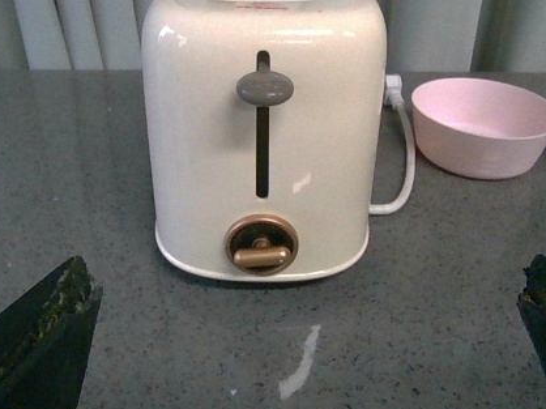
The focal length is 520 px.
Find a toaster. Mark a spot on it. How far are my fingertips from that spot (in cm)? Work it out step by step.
Where the fingertips would meet: at (305, 248), depth ≈ 10.2 cm
Toaster: at (263, 81), depth ≈ 22.1 cm
Ahead = object depth - fingertip depth = 22.1 - 10.2 = 11.9 cm
Right of the fingertips ≈ -0.6 cm
Down from the fingertips ≈ -4.9 cm
Straight-line distance = √(ahead² + right² + down²) = √(11.9² + (-0.6)² + (-4.9)²) = 12.9 cm
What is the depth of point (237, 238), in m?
0.273
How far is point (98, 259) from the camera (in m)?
0.098
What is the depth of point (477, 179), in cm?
41.3
